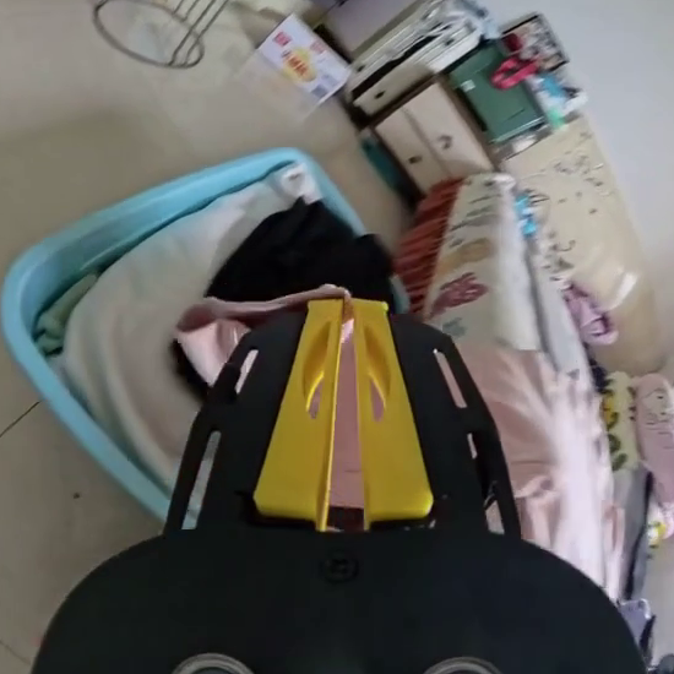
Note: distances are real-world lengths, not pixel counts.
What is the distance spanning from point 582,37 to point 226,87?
85.14 inches

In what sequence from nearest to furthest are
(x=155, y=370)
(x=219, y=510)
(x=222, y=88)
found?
(x=219, y=510) < (x=155, y=370) < (x=222, y=88)

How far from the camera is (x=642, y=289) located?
1.923m

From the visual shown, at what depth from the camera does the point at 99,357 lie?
12.62 inches

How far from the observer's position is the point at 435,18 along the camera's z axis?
1.172 metres

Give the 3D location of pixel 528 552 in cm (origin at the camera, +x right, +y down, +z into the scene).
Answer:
(3.2, 3.8, 4.8)

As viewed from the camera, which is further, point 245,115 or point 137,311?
point 245,115

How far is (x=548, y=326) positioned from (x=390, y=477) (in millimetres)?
857

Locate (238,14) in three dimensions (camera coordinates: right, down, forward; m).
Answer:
(-0.524, -1.601, 1.200)

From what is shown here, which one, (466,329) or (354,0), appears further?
(354,0)

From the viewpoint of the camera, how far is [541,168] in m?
1.752

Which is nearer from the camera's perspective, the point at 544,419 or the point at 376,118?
the point at 544,419

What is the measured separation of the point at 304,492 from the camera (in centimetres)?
6.7

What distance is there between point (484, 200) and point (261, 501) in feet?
4.811

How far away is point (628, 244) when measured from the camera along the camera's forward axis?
5.933ft

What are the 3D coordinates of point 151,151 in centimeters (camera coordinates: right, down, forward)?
(-47.3, -45.0, 70.8)

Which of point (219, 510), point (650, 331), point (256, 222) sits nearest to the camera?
point (219, 510)

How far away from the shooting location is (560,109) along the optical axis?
1.395 metres

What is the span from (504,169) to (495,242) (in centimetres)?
114.5

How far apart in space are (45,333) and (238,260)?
0.273 meters

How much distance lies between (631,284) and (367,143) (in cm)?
213.3

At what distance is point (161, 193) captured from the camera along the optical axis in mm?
382

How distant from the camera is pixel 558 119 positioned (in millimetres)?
1405
